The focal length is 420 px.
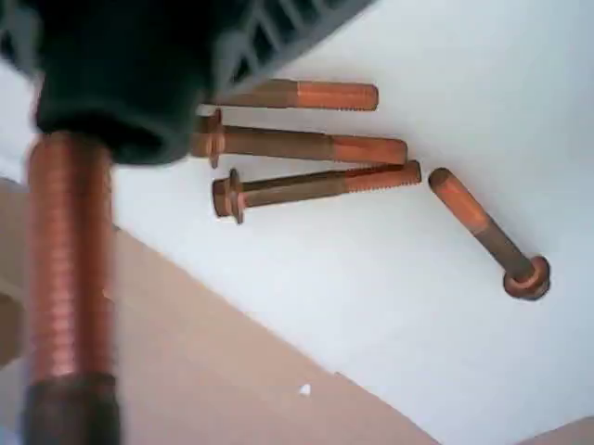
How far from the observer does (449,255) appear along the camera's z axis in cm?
16.3

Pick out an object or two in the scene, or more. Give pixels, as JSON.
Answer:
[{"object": "dark sleeve", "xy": [121, 83]}]
